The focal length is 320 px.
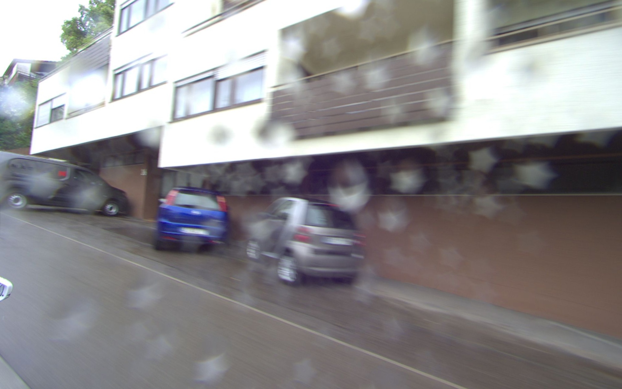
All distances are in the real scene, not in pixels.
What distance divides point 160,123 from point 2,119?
55.9 ft

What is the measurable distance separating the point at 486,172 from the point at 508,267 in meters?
1.84

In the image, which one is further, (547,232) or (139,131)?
(139,131)

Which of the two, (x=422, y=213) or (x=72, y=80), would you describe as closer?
(x=422, y=213)

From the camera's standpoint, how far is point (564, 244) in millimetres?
5659

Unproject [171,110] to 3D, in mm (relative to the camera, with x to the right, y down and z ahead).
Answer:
(-4428, -2797, 10067)

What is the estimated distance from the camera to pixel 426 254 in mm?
6954

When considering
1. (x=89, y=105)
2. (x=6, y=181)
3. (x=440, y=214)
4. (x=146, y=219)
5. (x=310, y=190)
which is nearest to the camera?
(x=440, y=214)

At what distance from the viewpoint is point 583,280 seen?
5467mm

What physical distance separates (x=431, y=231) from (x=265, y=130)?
439 centimetres

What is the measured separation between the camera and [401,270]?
23.7 feet

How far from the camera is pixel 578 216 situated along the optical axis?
5592mm

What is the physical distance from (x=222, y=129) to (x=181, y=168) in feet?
8.53

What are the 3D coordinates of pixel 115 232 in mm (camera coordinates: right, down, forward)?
(-5377, 781, 8734)

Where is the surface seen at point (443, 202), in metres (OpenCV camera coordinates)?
(2.83, -0.03, 6.87)

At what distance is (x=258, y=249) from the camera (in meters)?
7.16

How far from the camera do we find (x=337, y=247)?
5.83 meters

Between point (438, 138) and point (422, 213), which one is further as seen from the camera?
point (422, 213)

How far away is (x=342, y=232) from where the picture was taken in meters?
5.92

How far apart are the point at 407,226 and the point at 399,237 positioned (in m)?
0.30

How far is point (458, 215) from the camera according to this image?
6.67m

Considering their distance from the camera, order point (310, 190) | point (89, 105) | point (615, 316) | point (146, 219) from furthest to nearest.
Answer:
1. point (89, 105)
2. point (146, 219)
3. point (310, 190)
4. point (615, 316)

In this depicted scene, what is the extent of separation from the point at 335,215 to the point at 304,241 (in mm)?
829
